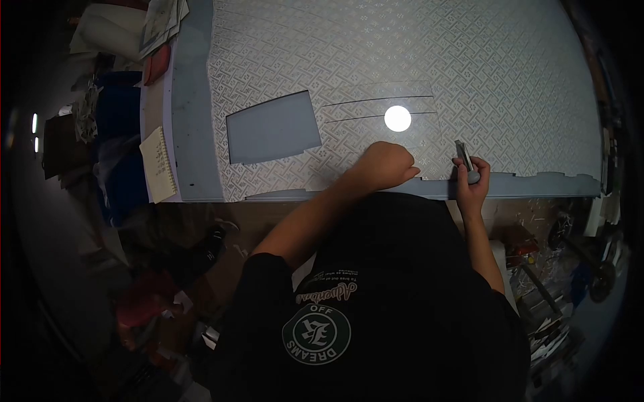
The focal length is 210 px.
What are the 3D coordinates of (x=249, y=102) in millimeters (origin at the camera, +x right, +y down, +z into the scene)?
(-193, -254, 481)

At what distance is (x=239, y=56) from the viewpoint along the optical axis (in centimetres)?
44.2

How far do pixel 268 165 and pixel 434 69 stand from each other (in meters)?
0.483

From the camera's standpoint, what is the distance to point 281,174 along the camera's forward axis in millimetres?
516

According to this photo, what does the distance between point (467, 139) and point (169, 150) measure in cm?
96.3

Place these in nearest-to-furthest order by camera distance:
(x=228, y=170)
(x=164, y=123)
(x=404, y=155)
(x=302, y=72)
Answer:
1. (x=404, y=155)
2. (x=302, y=72)
3. (x=228, y=170)
4. (x=164, y=123)

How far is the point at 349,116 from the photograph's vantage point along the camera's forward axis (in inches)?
17.28

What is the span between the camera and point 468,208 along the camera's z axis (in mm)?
364

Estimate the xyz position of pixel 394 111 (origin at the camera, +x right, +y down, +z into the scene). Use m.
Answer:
(0.608, -0.729, 1.548)

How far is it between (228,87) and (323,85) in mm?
277

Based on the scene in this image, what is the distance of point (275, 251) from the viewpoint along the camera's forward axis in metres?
0.329

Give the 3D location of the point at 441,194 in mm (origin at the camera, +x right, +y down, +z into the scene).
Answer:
(291, -8, 442)

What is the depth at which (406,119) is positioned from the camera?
1.551m

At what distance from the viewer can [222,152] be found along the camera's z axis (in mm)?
540

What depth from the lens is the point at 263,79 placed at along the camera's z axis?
455 millimetres

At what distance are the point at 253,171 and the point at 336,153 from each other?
8.92 inches

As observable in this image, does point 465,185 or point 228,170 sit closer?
point 465,185

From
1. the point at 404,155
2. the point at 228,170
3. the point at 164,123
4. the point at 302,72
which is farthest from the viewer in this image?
the point at 164,123

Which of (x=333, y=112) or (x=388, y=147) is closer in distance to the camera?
(x=388, y=147)

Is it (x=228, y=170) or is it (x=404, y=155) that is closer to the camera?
(x=404, y=155)

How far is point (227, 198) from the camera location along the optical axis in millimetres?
573

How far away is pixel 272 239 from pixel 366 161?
0.676ft

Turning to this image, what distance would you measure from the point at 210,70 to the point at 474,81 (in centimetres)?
72.2
